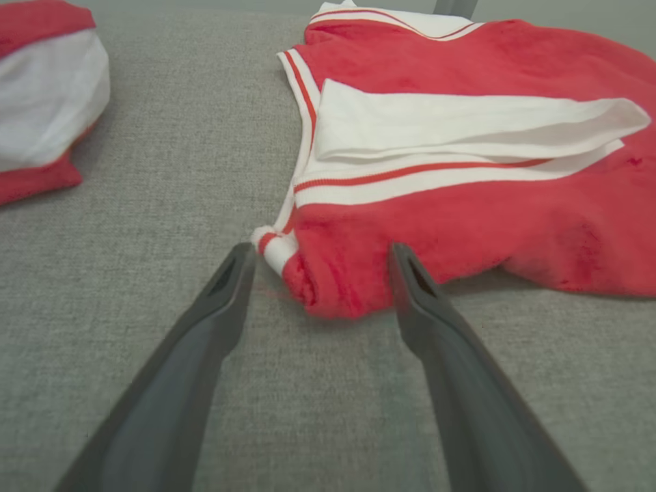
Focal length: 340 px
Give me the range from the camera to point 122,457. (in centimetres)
5.2 centimetres
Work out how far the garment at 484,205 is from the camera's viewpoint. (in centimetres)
12.2 centimetres
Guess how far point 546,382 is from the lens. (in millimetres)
109 millimetres
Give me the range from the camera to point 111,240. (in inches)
4.5 inches
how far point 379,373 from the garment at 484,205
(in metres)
0.070 metres
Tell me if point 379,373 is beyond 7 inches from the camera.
no
